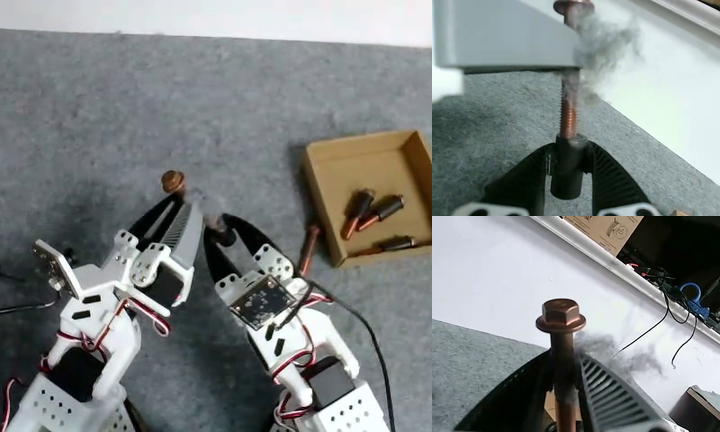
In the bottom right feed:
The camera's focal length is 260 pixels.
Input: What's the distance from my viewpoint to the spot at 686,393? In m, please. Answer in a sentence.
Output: The estimated depth of the spot at 686,393 from the camera is 1.117 metres.
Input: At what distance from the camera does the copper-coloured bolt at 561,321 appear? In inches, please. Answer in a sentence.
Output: The camera is separated from the copper-coloured bolt at 561,321 by 4.6 inches.
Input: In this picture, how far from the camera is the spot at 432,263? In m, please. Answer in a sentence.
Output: Relative to the camera, the spot at 432,263 sits at a depth of 0.388 metres.
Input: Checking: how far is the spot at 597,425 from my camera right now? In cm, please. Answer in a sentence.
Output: The spot at 597,425 appears at a camera distance of 8.5 centimetres.
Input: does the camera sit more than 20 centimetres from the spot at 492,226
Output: Yes
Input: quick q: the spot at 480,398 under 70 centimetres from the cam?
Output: Yes
